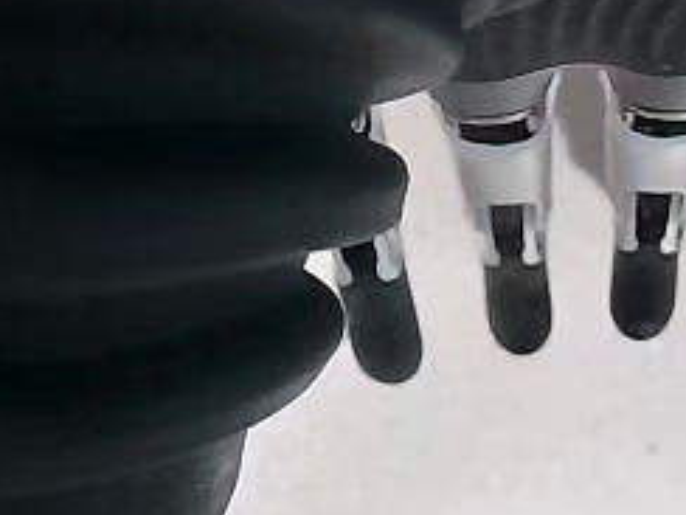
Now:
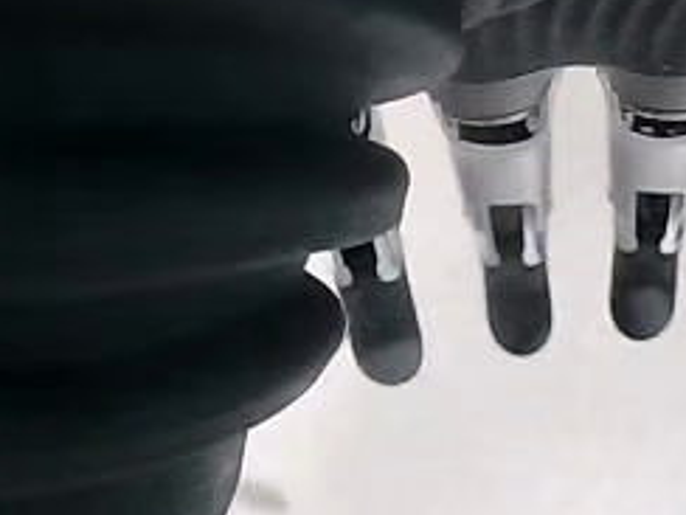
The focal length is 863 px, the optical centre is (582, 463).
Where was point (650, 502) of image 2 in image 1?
out of view
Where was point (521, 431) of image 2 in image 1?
[385, 495]
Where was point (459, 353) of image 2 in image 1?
[311, 416]
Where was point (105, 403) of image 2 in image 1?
on the gripper
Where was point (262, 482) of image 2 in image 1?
out of view
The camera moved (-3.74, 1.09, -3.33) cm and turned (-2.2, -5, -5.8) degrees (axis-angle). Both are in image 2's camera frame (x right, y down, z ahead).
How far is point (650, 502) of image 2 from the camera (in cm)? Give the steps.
Match in image 1: out of view, so can't triangulate
Depth by eye ≈ 61.7 cm
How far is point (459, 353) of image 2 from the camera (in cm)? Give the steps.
Match in image 1: (311, 416)
Lens distortion: small
With the camera's turn undone = (311, 416) rotated by (2.2, 5, 5.8) degrees = (398, 361)
Parallax in x = 398 - 459 = -61 px
Pixels from centre = 398 - 582 = -184 px
Depth = (focal length · move right - pixels from centre · move ahead) / parallax = (863 · (-3.74) - (-184) · (-3.33)) / (-61) = (-3227.62 - 612.72) / (-61) = -3840.34 / (-61) = 63.0 cm
